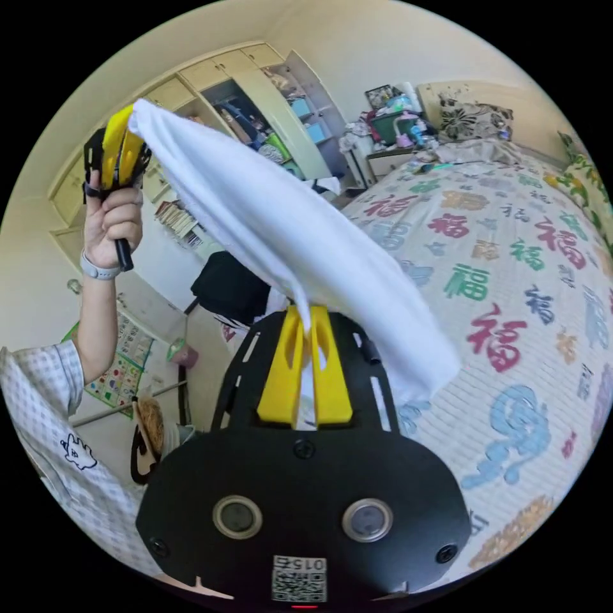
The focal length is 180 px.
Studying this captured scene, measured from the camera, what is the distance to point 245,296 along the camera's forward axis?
367 mm

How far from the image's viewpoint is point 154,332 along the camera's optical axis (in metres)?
1.375

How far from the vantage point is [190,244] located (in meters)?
1.582

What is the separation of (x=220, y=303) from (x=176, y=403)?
1198 millimetres

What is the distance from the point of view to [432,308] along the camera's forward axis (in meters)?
0.251

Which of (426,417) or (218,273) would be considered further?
(218,273)

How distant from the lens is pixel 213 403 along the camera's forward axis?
967 millimetres

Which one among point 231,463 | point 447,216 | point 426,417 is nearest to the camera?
point 231,463

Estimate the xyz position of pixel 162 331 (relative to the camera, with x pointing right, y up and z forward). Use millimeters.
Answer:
(-1508, -205, 1498)

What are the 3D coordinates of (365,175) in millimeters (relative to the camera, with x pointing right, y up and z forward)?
(531, 1256, 1326)

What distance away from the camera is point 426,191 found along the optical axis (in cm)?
45.5

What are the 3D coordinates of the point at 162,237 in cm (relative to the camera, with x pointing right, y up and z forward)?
(-169.7, 86.9, 158.2)

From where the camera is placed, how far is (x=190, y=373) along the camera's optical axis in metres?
1.294

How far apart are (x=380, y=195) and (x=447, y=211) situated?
336 mm

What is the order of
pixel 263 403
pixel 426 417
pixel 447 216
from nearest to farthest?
1. pixel 263 403
2. pixel 426 417
3. pixel 447 216

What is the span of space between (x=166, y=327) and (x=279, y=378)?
2.187m

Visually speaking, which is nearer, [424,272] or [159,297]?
[424,272]

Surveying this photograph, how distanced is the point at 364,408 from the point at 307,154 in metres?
2.259

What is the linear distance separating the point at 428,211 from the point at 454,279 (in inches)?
10.64

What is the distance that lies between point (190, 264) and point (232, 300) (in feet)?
6.854

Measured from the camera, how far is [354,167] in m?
1.347

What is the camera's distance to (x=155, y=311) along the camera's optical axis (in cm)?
159.7

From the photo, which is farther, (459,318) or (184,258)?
(184,258)
